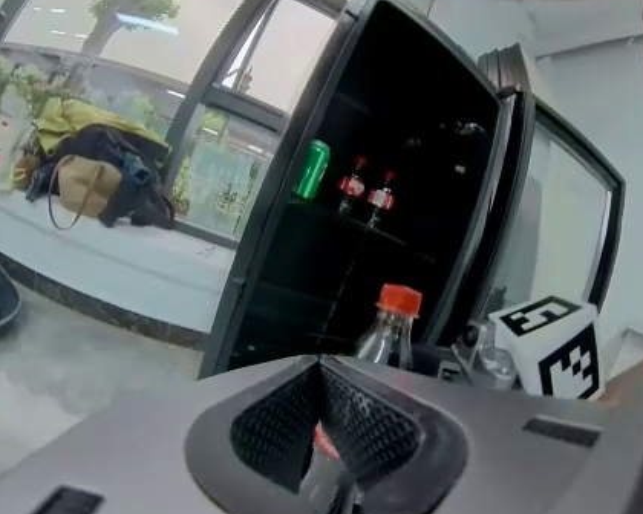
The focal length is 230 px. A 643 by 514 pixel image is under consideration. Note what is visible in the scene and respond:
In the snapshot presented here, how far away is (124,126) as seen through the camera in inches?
26.84

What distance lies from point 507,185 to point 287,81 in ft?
3.953

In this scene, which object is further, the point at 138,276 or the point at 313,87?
the point at 138,276

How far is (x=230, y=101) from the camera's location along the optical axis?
908 mm

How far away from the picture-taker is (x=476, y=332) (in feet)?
0.534

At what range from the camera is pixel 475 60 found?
85.9 centimetres

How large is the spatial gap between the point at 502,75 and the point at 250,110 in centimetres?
118.1

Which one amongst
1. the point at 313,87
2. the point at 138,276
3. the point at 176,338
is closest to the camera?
the point at 313,87

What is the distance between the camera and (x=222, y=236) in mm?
1056

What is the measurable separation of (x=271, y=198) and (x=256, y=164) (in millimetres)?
922

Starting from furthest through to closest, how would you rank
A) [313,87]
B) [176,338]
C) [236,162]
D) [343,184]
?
[236,162]
[176,338]
[343,184]
[313,87]

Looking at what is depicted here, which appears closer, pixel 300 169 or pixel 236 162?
pixel 300 169

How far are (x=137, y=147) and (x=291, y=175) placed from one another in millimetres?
870

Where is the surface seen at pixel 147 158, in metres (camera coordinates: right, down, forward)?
(-0.674, -0.379, 0.723)

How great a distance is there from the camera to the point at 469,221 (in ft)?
1.249

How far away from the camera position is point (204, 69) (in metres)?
0.778

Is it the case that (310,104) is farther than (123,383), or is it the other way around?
(123,383)

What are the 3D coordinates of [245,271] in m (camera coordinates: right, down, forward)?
(-0.089, 0.018, 0.265)

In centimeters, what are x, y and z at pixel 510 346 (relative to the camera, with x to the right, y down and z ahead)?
(12.8, 6.2, 12.7)

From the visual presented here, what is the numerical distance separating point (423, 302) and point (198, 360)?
0.854m

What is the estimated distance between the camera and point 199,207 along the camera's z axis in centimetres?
100.8

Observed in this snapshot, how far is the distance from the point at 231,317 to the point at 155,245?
0.659 meters

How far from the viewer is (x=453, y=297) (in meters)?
0.383
